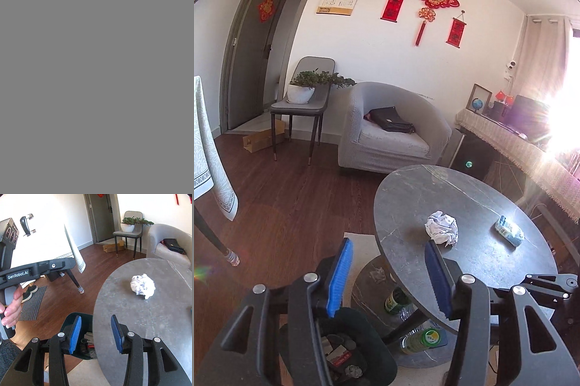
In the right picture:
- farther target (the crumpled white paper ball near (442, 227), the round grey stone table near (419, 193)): The round grey stone table.
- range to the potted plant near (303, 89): 105 cm.
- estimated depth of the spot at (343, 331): 48 cm.
